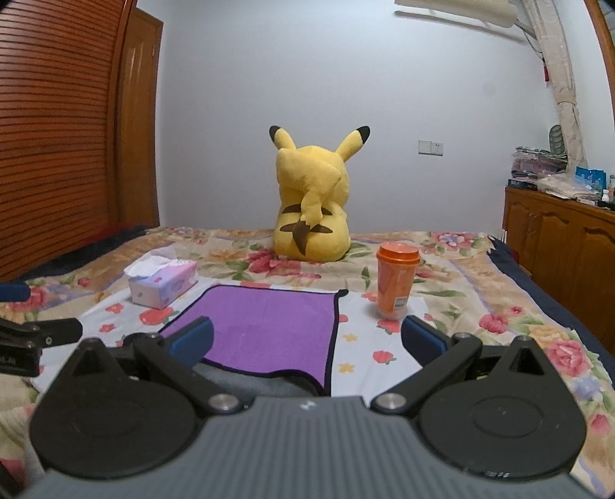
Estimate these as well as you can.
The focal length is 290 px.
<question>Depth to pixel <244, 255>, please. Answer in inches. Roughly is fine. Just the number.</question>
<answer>36</answer>
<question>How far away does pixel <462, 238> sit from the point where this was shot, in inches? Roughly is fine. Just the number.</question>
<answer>40</answer>
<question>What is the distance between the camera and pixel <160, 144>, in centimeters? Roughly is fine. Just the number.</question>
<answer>186</answer>
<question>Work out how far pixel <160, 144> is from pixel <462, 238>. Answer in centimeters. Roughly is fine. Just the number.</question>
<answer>209</answer>
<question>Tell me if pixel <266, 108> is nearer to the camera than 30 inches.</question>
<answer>No.</answer>
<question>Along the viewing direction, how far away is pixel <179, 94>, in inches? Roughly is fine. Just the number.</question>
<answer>68</answer>
